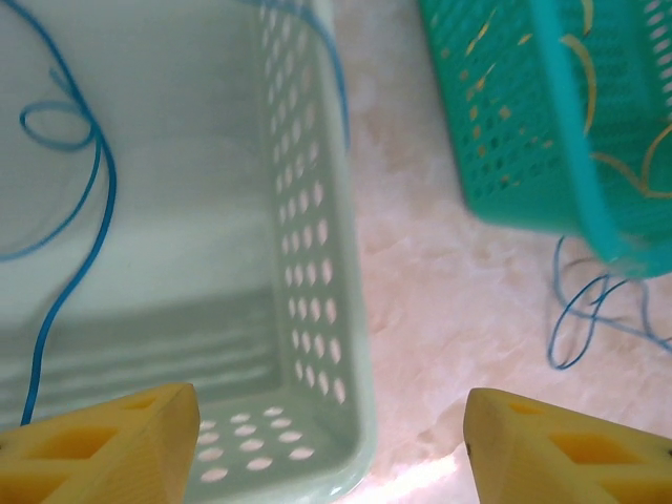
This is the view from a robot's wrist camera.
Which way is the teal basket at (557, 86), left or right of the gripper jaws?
right
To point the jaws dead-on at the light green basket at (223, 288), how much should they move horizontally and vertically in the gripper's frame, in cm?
left 5.4 centimetres, down 3.2 centimetres
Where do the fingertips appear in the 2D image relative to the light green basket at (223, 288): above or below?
below
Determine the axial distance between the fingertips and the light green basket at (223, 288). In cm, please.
10.6 centimetres
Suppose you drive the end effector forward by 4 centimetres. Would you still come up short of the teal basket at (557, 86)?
yes
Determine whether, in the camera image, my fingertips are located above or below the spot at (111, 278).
below
